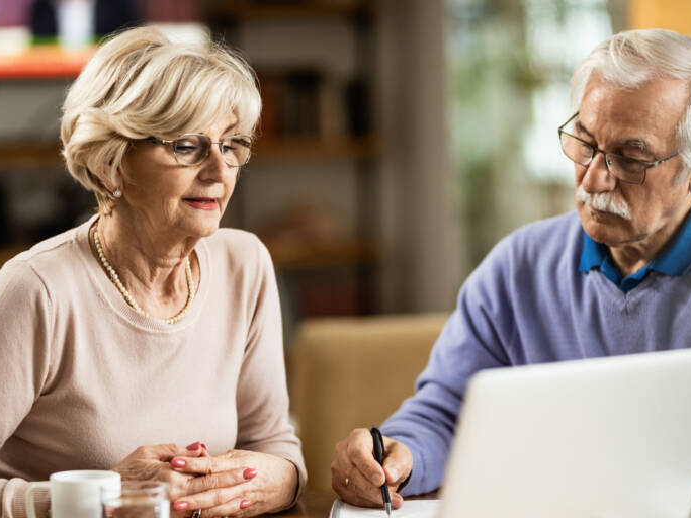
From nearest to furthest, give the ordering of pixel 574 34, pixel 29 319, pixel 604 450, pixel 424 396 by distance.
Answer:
pixel 604 450
pixel 29 319
pixel 424 396
pixel 574 34

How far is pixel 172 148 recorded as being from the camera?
1.43 m

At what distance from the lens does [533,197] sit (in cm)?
451

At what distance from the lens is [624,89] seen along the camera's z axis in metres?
1.47

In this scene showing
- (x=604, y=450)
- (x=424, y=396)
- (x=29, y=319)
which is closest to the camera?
(x=604, y=450)

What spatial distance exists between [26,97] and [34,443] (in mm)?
3792

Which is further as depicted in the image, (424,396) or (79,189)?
(79,189)

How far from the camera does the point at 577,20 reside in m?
4.44

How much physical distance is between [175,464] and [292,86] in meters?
3.60

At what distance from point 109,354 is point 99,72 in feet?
1.24

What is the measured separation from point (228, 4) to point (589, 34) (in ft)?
5.16

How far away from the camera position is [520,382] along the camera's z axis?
0.90m

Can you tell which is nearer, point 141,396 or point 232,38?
point 141,396

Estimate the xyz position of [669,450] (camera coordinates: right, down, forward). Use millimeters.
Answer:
(325, 192, 1076)

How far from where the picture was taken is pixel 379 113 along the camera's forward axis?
4.99 meters

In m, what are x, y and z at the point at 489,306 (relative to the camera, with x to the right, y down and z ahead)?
(0.23, 0.08, 1.73)

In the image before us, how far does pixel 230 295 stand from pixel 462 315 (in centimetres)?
40

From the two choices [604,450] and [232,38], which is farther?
[232,38]

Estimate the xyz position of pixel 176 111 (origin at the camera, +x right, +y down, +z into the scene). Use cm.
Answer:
(-22, -19, 141)

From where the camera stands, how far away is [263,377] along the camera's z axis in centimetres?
162

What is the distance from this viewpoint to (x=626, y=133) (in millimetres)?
1474

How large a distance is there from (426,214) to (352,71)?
835mm

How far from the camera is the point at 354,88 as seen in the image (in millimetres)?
4809
